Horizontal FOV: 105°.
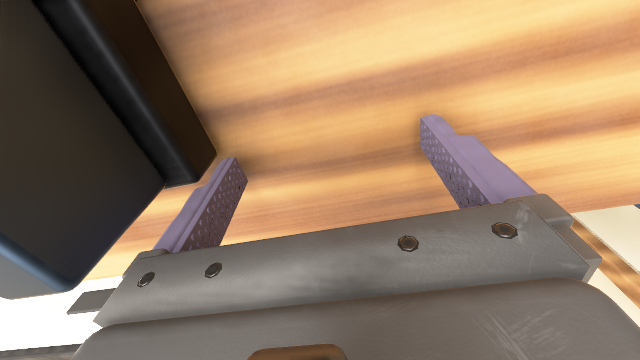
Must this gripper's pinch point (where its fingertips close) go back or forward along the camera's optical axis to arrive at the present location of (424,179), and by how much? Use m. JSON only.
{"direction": "forward", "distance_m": 0.022}

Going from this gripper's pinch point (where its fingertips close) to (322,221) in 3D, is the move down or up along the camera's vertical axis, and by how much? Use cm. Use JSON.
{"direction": "down", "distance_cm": 5.1}

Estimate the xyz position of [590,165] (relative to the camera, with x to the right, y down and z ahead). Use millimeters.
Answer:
(180, -10, 164)

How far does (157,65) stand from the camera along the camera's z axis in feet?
0.399

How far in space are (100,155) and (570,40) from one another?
224mm

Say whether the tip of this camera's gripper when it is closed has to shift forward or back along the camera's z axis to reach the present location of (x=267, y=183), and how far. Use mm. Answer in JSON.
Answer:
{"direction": "forward", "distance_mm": 28}

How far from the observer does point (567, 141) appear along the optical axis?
0.508ft

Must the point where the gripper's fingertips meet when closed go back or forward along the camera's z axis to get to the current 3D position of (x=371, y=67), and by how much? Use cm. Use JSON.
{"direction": "back", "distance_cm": 1.9}

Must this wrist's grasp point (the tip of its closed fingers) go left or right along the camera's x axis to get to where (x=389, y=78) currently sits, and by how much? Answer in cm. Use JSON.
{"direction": "right", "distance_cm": 3.4}

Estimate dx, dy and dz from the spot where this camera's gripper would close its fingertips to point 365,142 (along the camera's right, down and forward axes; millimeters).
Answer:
(25, -7, 7)

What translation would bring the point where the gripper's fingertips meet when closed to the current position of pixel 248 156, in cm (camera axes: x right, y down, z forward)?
(-5.2, 0.1, 1.5)

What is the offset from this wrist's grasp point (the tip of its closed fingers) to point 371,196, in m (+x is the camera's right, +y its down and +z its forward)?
(0.035, 0.029, 0.032)

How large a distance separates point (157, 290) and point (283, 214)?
133mm

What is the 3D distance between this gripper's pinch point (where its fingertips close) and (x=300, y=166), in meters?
0.026

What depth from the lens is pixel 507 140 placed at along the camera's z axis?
155 mm

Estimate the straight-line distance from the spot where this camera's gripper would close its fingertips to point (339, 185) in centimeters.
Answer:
3.6

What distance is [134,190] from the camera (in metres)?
0.114

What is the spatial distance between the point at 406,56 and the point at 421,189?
9.2cm

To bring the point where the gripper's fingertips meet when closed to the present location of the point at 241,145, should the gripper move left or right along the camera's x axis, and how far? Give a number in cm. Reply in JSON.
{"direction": "left", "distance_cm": 5.5}

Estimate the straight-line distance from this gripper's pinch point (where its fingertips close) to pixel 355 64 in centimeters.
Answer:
5.1
